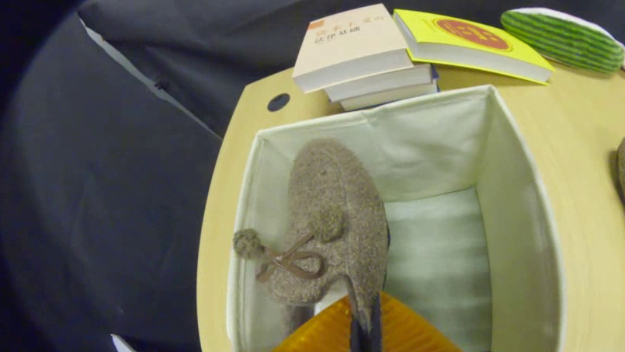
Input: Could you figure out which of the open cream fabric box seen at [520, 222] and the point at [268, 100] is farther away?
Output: point at [268, 100]
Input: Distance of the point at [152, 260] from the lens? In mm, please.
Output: 636
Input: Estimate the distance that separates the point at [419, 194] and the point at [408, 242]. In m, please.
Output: 0.067
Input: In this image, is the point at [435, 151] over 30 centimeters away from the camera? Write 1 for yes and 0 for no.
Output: 0
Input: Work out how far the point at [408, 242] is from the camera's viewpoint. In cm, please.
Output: 27.0
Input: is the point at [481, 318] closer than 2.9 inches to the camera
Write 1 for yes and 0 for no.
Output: 0
